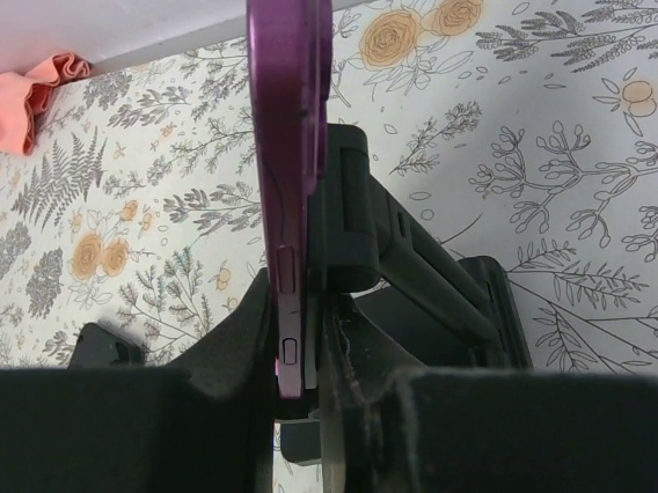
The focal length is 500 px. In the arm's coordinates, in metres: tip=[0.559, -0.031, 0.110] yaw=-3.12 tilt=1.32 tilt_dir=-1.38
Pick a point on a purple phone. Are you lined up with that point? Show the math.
Purple phone: at (290, 7)
Where the gripper would land, going straight down: (430, 333)
Gap right in the image ≈ 0.052 m, after correcting for the viewing angle (in raw pixels, the point is left of the landing spot)
Gap up in the image ≈ 0.010 m
Image right, in the arm's axes = (cos(yaw), sin(yaw)) = (cos(-3.12), sin(-3.12)) = (-1.000, -0.022)
Image up, in the arm's axes = (-sin(yaw), cos(yaw)) = (0.022, -1.000)
Move = gap right × image right + gap up × image up = 0.052 × (-1.000, -0.022) + 0.010 × (0.022, -1.000) = (-0.052, -0.011) m
New position = tip + move = (0.559, -0.031) + (-0.052, -0.011) = (0.507, -0.042) m
Distance to move = √((-0.052)² + (-0.011)²) = 0.053 m
Lined up (within 0.02 m)? 0.053 ≥ 0.02, so no
